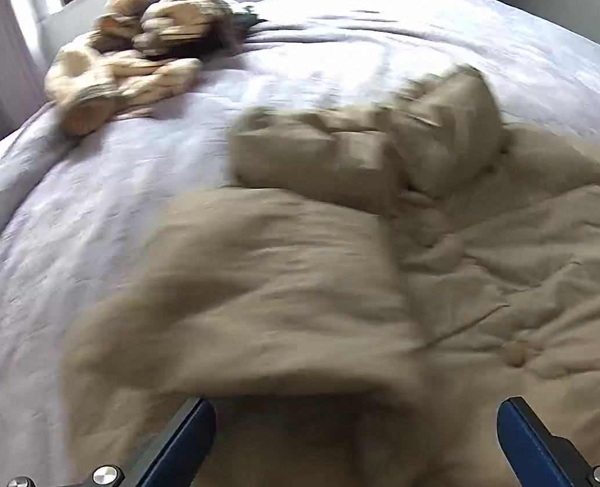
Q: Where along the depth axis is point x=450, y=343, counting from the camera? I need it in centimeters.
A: Roughly 17.4 cm
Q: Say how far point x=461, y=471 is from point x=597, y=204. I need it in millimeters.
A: Roughly 227 mm
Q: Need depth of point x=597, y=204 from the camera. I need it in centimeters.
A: Roughly 21.1 cm
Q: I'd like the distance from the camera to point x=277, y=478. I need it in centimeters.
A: Roughly 14.2 cm
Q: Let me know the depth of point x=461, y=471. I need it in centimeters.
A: Roughly 13.3 cm
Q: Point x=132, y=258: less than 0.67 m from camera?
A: Yes
